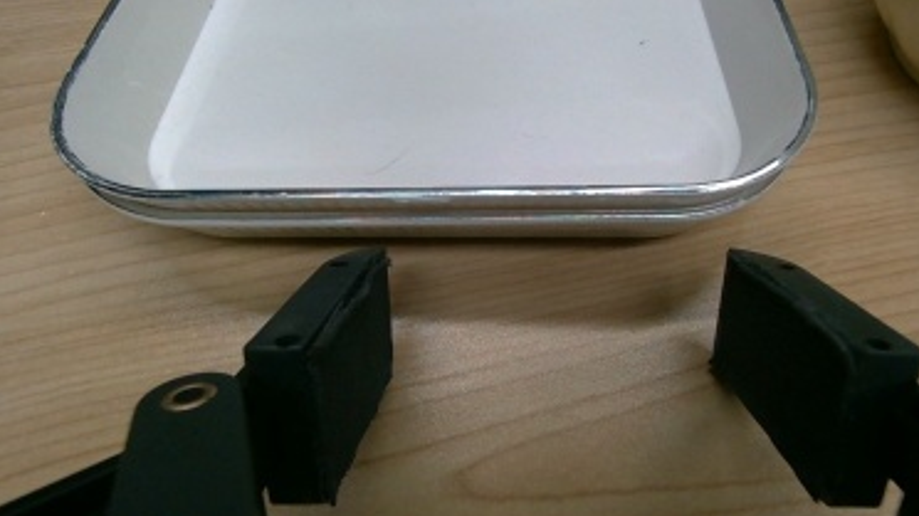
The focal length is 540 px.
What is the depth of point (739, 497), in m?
0.093
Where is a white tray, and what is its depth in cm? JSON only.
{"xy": [502, 97], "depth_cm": 13.6}
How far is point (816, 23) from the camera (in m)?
0.158
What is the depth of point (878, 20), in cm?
15.8
